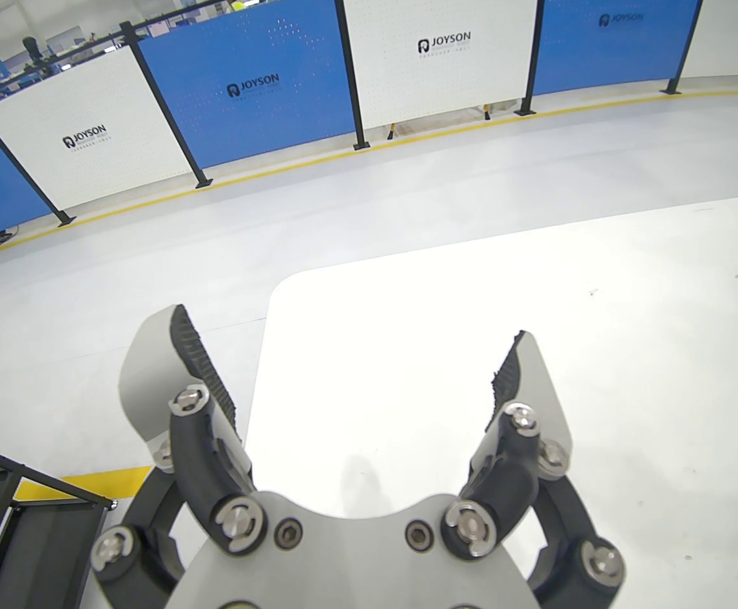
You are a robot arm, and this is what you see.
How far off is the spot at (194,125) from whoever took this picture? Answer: 233.9 cm
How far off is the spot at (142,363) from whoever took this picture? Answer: 8.7 cm
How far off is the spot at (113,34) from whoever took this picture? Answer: 191.8 cm
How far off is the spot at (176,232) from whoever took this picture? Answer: 209.1 cm
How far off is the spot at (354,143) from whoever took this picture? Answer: 270.8 cm
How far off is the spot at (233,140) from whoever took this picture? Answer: 246.9 cm
